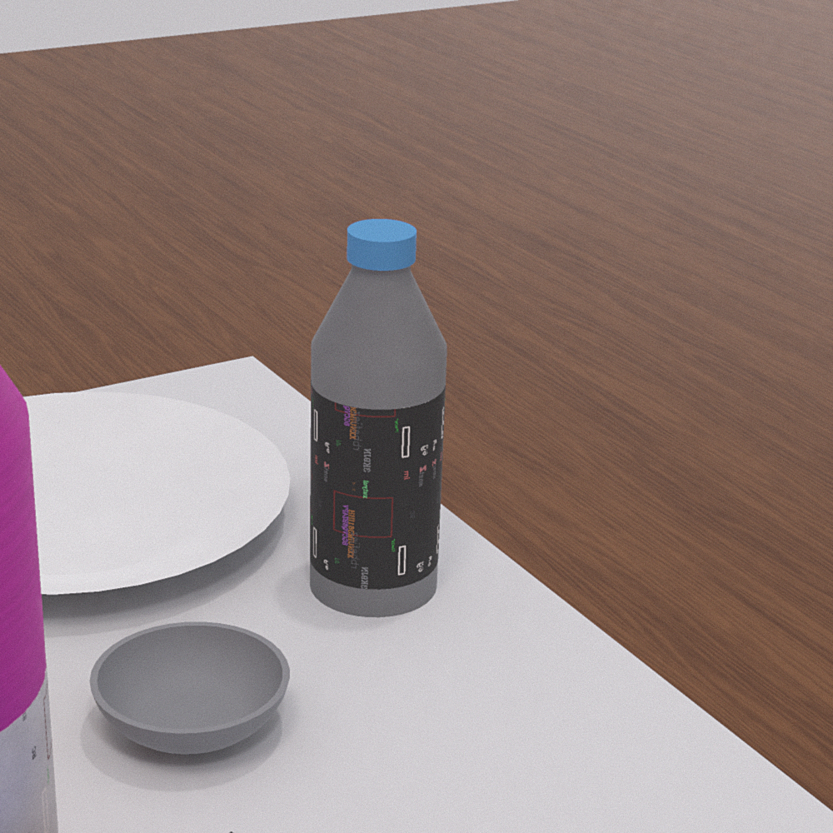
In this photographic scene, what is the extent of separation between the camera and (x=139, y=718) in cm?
72.5

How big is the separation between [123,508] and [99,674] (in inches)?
7.05

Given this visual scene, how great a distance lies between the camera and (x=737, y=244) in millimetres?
3802

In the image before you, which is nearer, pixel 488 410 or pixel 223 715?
pixel 223 715

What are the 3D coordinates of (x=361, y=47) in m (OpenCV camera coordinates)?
(-0.165, -1.113, 5.302)

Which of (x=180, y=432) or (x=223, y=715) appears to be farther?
(x=180, y=432)

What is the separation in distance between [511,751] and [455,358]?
2485 mm

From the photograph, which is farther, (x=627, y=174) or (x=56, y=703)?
(x=627, y=174)

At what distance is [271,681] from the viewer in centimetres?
73.3

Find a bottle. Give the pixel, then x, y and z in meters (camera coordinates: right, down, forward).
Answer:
[376,432], at (-0.017, 0.007, 0.768)

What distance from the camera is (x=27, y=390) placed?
301.1cm

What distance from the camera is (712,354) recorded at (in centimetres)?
324.7

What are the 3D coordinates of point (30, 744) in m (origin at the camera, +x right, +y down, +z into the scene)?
(-0.105, 0.089, 0.476)

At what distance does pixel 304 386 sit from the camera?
120.45 inches

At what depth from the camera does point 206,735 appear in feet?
2.248

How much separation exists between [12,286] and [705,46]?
109.44 inches

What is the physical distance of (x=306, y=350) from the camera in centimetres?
320.5

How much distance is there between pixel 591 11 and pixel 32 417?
515.8cm
